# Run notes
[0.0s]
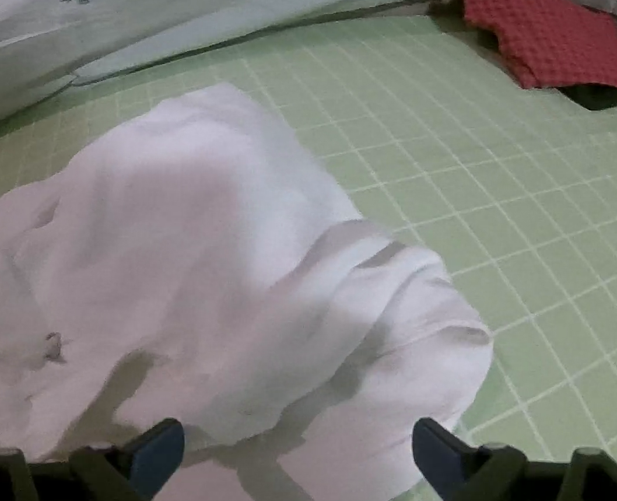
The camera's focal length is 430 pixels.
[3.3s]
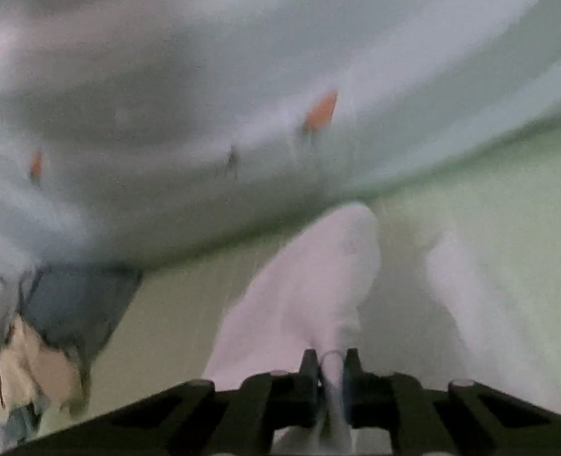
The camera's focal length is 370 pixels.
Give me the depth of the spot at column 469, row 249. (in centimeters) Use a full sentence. The spot at column 469, row 249 lies at roughly 34.3 cm from the camera.
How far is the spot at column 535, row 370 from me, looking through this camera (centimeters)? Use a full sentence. The spot at column 535, row 370 has a depth from the camera of 21.3 cm.
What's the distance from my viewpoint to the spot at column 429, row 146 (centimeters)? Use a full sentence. In camera coordinates, the spot at column 429, row 146 has a depth of 43.4 cm.
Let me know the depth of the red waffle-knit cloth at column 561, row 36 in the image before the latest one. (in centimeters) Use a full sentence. The depth of the red waffle-knit cloth at column 561, row 36 in the image before the latest one is 41.9 cm.
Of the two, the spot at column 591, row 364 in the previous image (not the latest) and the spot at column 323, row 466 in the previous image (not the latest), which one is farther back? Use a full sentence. Of the spot at column 591, row 364 in the previous image (not the latest) and the spot at column 323, row 466 in the previous image (not the latest), the more remote from the camera is the spot at column 591, row 364 in the previous image (not the latest).
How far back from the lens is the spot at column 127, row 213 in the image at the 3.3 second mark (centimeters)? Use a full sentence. The z-distance from the camera to the spot at column 127, row 213 in the image at the 3.3 second mark is 53.6 cm.
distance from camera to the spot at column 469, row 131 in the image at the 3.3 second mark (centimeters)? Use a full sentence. The depth of the spot at column 469, row 131 in the image at the 3.3 second mark is 41.3 cm.
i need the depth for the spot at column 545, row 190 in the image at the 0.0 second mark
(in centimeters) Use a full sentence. The spot at column 545, row 190 in the image at the 0.0 second mark appears at a camera distance of 30.8 cm.
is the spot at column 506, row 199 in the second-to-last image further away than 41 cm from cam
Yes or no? No.
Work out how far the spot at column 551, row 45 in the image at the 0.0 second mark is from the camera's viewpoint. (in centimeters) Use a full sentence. The camera sees the spot at column 551, row 45 in the image at the 0.0 second mark at a depth of 41.3 cm.
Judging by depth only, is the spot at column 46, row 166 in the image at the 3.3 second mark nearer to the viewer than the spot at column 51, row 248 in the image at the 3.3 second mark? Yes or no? Yes.
